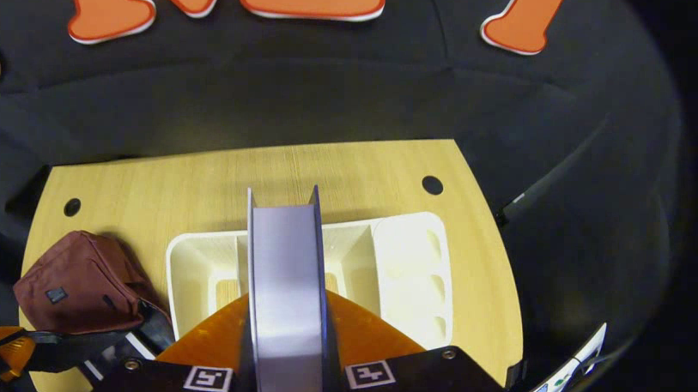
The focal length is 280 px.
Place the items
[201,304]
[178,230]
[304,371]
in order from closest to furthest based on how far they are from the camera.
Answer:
[304,371] < [201,304] < [178,230]

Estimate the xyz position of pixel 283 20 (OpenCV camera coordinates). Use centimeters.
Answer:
(-5.9, -22.3, 24.6)

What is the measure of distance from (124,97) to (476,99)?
62.9 centimetres

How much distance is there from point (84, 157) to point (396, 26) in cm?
64.5

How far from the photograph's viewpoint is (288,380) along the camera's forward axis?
0.089 meters

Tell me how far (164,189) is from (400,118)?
1.664ft

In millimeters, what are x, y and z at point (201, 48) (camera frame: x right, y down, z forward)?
(-166, -204, 253)

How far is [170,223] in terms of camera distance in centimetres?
44.7

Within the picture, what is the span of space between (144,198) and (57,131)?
0.829 ft

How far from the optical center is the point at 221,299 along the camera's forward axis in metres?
0.409

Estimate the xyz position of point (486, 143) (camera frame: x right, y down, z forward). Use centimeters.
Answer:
(39.8, -15.4, 70.2)

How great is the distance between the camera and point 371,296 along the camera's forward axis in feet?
1.158

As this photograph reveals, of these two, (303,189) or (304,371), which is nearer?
(304,371)

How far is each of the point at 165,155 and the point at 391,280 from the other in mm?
526

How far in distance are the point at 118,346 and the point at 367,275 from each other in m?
0.419

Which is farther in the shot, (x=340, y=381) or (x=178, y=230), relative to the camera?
(x=178, y=230)

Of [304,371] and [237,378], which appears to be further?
[304,371]

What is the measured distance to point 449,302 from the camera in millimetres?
332

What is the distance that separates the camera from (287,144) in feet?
1.814

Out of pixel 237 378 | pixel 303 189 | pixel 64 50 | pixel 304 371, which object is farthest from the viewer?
pixel 303 189

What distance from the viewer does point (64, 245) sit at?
27.2 centimetres

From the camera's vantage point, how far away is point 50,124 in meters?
0.251

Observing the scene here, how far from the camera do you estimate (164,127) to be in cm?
39.6
